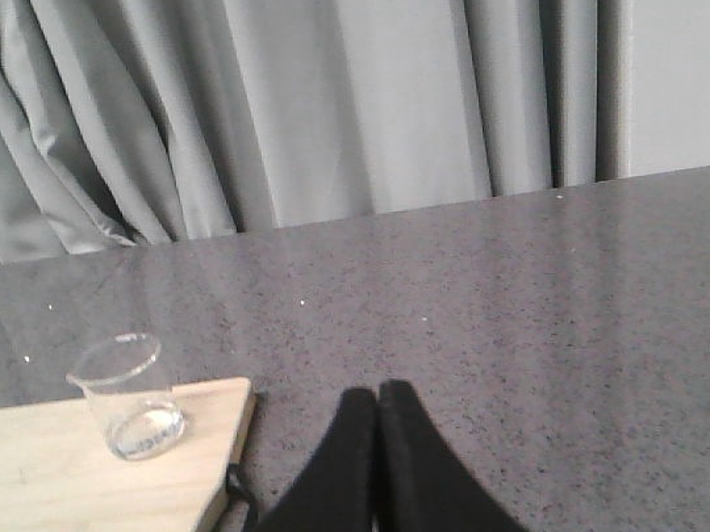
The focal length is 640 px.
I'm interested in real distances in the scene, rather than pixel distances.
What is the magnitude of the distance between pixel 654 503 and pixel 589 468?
0.036 meters

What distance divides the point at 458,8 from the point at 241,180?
30.1cm

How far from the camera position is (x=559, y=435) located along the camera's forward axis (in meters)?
0.371

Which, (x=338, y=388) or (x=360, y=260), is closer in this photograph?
(x=338, y=388)

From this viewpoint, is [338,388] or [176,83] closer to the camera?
[338,388]

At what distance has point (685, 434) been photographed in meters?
0.355

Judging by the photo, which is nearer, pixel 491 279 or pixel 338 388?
pixel 338 388

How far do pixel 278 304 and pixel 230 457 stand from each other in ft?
0.703

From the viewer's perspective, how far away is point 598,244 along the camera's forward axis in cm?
57.7

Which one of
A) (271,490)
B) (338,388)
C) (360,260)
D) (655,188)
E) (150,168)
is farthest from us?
(150,168)

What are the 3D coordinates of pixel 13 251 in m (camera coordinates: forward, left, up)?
(0.779, 0.399, 0.017)

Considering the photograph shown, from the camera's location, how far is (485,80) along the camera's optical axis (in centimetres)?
67.3

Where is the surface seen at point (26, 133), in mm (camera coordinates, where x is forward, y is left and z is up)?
(694, 343, 139)

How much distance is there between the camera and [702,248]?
0.540m

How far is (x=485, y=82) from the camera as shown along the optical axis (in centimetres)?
67.3

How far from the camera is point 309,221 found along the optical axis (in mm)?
745

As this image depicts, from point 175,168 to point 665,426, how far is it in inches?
22.45

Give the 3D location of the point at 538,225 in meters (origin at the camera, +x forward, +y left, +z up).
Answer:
(0.637, -0.183, 0.041)

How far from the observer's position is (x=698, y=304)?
46.6cm

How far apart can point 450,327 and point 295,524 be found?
16.93 inches

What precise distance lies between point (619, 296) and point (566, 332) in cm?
6.6

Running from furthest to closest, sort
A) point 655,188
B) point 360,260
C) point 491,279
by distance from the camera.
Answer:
point 655,188 → point 360,260 → point 491,279

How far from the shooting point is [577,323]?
470 mm
